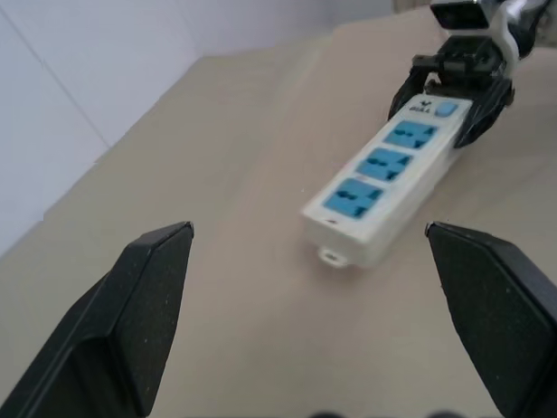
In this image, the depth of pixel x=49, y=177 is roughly 608 millimetres.
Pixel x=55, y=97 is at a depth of 613 millimetres.
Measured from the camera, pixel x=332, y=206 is 271 millimetres away.
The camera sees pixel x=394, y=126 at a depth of 311 millimetres.
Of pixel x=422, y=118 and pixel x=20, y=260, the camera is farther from pixel x=20, y=260.
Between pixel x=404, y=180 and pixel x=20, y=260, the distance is 525 millimetres.
